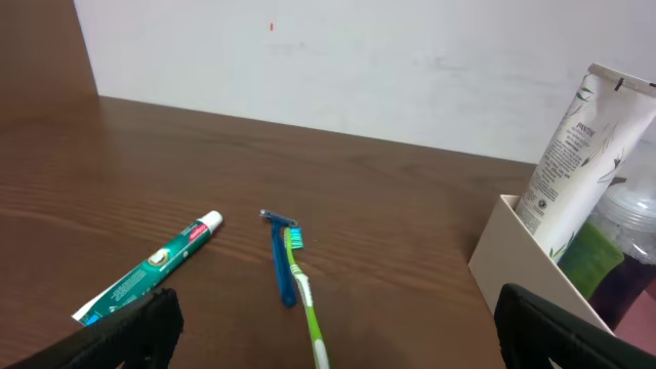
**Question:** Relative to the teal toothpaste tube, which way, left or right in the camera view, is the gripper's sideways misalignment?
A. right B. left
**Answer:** A.

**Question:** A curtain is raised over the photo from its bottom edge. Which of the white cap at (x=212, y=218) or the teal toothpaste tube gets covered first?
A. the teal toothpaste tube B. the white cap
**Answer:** A.

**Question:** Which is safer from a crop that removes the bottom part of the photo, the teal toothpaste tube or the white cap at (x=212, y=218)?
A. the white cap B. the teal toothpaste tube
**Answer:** A.

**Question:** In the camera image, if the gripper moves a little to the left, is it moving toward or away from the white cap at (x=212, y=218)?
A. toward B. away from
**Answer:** A.

